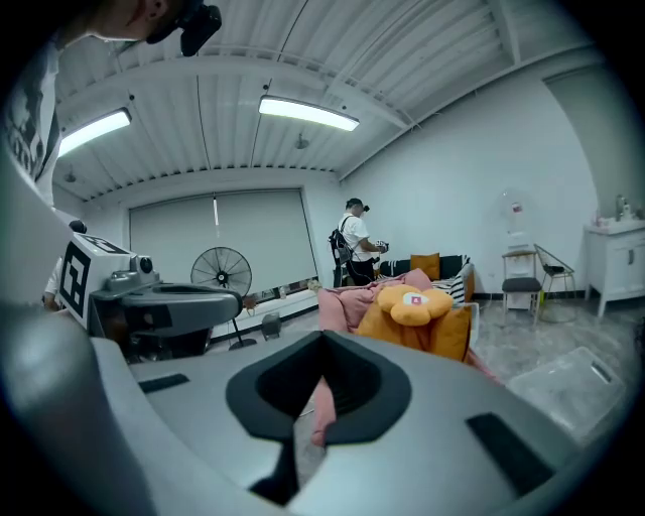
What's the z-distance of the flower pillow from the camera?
54 cm
